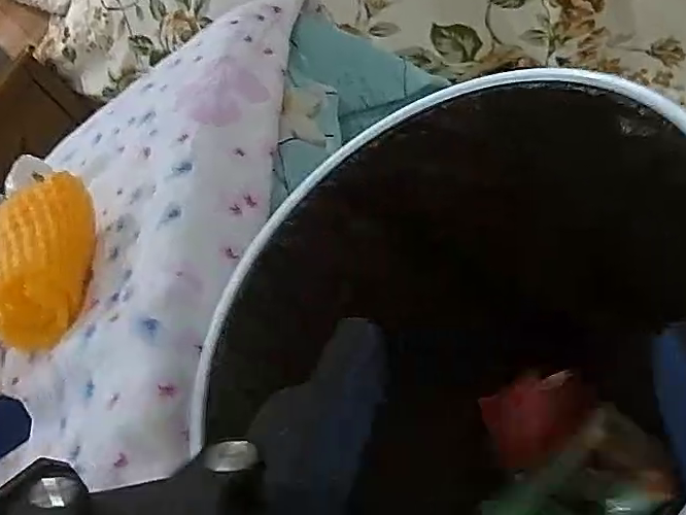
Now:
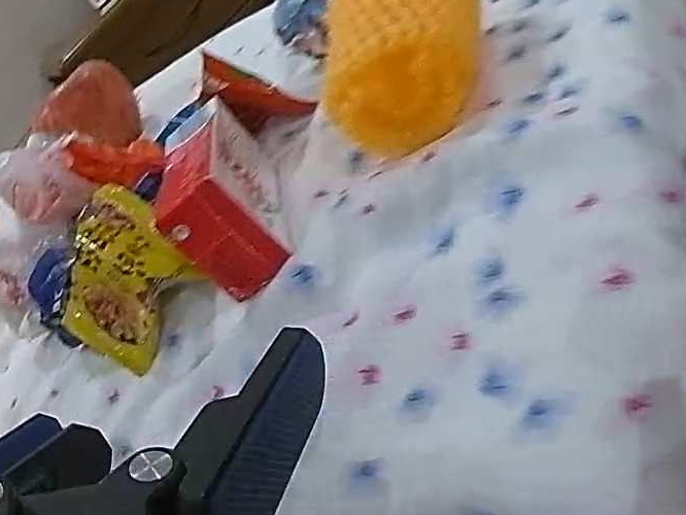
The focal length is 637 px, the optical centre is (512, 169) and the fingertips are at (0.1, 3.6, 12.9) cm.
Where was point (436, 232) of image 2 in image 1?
[60, 416]
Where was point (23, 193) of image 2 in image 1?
out of view
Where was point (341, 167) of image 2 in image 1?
[27, 355]
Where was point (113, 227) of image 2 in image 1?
out of view
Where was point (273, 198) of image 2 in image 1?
out of view
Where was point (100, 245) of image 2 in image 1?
out of view
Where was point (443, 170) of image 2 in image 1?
[56, 369]
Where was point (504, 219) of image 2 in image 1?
[85, 408]
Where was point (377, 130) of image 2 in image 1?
[25, 334]
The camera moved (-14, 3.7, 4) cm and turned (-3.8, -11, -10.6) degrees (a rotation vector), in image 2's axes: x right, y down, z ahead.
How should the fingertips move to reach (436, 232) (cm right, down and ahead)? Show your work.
Match in image 1: (60, 416)
Lens distortion: too large to triangulate
Depth by eye ≈ 20.4 cm
Right of the camera = (x - centre x) * depth / focal length = (436 - 512) * 20.4 / 637 = -2.4 cm
Down from the camera = (y - centre y) * depth / focal length = (232 - 169) * 20.4 / 637 = 2.0 cm
From the fingertips = (right, down, depth) - fingertips = (-2.4, 2.0, 20.4) - (0.1, 3.6, 12.9) = (-2.5, -1.6, 7.5) cm
Between the fingers? no
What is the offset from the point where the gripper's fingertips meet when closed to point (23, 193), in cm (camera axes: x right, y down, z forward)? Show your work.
Match in image 1: out of view, so can't triangulate
Depth by eye ≈ 24.1 cm
Right of the camera ≈ -23.7 cm
Down from the camera ≈ 1.1 cm
From the fingertips = (right, down, depth) - fingertips = (-23.7, 1.1, 24.1) - (0.1, 3.6, 12.9) = (-23.8, -2.5, 11.2) cm
Between the fingers? no
